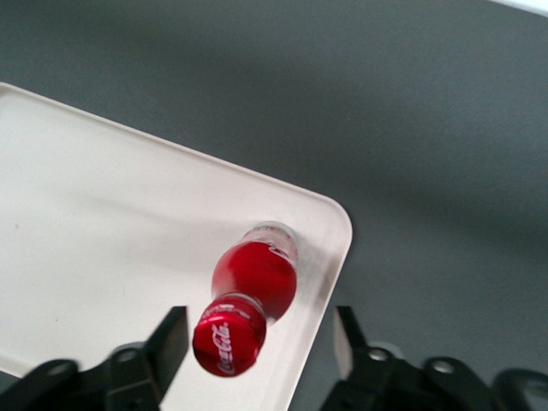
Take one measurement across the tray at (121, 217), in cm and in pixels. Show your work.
Actual span: about 21.5 cm
Edges: (108, 353), (181, 146)
Apparent span = sqrt((181 - 108)^2 + (353 - 146)^2) = 219 px
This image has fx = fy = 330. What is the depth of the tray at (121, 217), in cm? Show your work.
Distance = focal length * actual span / apparent span = 330 * 21.5 / 219 = 32.4 cm
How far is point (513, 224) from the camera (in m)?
0.298
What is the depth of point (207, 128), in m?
0.303
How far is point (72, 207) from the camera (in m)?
0.314
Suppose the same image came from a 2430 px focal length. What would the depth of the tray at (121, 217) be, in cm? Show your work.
Distance = focal length * actual span / apparent span = 2430 * 21.5 / 219 = 238.6 cm
